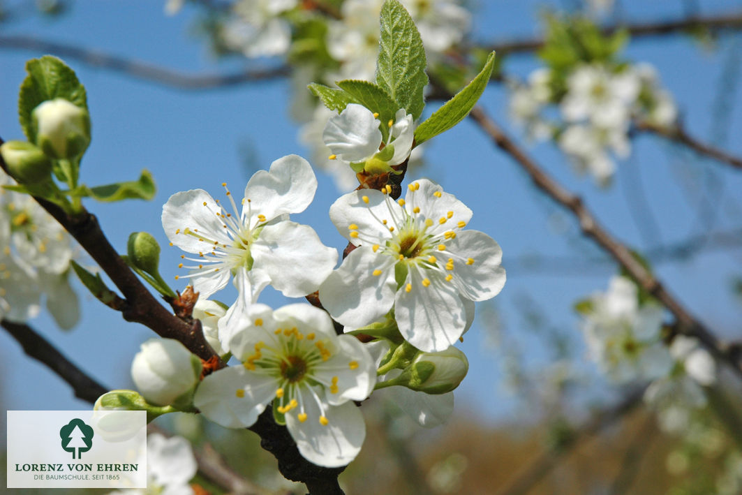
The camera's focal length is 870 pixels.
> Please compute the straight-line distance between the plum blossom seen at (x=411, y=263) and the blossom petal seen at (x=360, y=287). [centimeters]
Roughly 1.1 cm in a straight line.
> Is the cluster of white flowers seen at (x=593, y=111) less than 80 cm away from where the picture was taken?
Yes
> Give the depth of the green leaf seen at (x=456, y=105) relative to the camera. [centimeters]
Depth: 11.8 cm.
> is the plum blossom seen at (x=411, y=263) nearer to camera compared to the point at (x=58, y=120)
No
